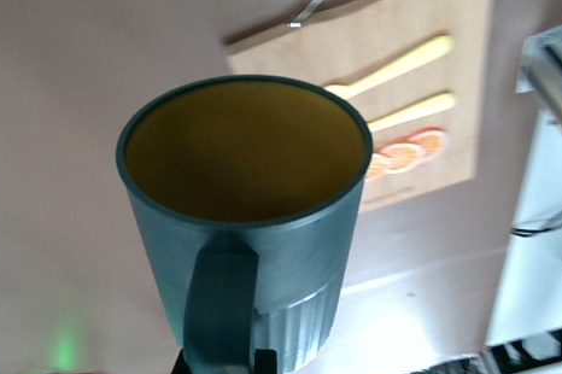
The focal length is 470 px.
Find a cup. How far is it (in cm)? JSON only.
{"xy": [243, 168], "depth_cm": 18.4}
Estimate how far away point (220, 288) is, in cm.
11.8
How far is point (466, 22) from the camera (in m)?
0.436
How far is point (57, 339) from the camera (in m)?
0.890
